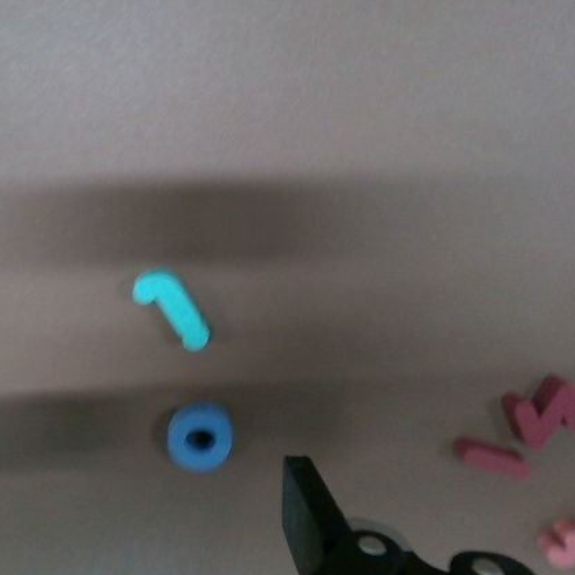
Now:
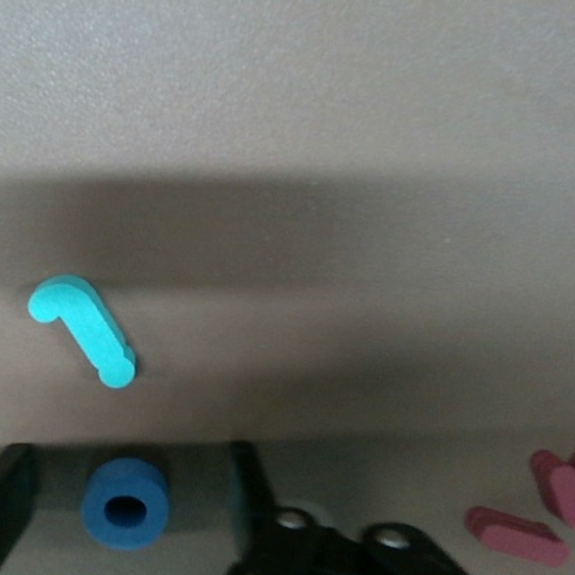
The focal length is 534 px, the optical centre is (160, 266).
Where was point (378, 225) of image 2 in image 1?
[385, 226]
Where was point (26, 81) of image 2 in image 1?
[131, 128]
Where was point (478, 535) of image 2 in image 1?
[461, 458]
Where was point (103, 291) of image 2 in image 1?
[184, 278]
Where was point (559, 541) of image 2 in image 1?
[523, 461]
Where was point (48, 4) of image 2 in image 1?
[148, 74]
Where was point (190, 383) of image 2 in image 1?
[247, 345]
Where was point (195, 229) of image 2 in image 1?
[252, 232]
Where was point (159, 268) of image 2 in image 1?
[226, 260]
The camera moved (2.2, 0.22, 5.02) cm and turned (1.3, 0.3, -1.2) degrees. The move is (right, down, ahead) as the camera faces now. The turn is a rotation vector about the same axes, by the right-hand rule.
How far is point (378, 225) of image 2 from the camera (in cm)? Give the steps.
In image 1: (385, 226)
Lens distortion: small
Without the rotation = (385, 226) rotated by (-1.3, -0.3, 1.2) degrees = (382, 243)
Disparity in y = 243 - 225 = 18 px
Pixels from centre = 243 - 266 = -23 px
Depth = (focal length * move down - pixels from centre * move ahead) / disparity = (534 * 0.22 - (-23) * 5.02) / 18 = (117.48 - (-115.46)) / 18 = 232.94 / 18 = 12.9 cm
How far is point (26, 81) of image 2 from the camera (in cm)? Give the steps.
In image 1: (131, 128)
Lens distortion: small
Without the rotation = (131, 128) rotated by (-1.3, -0.3, 1.2) degrees = (131, 140)
Disparity in x = 131 - 26 = 105 px
Pixels from centre = 131 - 160 = -29 px
Depth = (focal length * move right - pixels from centre * move ahead) / disparity = (534 * 2.2 - (-29) * 5.02) / 105 = (1174.8 - (-145.58)) / 105 = 1320.38 / 105 = 12.6 cm
